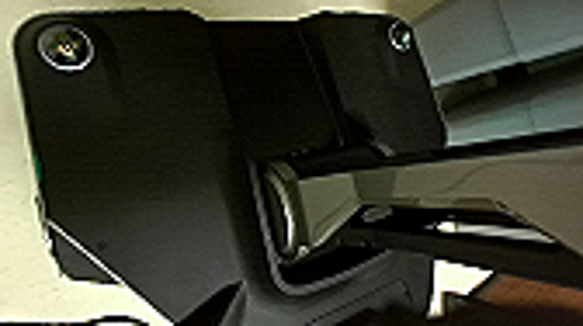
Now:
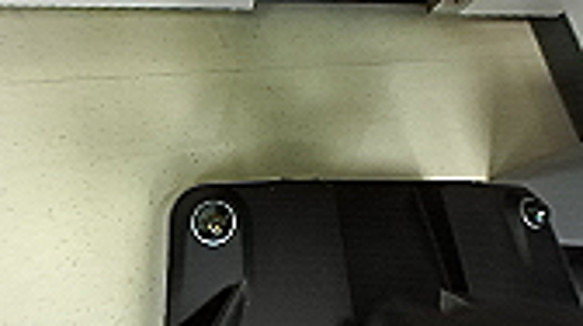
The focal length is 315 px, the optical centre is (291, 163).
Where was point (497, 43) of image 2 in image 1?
out of view
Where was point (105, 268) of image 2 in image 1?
out of view
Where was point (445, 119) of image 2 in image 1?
out of view
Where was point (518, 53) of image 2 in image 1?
out of view
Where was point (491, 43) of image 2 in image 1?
out of view
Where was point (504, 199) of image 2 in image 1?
[376, 26]
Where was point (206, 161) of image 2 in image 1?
hidden
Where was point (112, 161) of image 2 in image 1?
out of view
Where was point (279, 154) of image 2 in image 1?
hidden
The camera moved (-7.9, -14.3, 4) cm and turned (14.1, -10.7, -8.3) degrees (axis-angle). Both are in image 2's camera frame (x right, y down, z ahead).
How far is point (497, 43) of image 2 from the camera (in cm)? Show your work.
In image 1: out of view, so can't triangulate
Depth ≈ 110.9 cm
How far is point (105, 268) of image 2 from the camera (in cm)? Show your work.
In image 1: out of view, so can't triangulate
Depth ≈ 63.5 cm
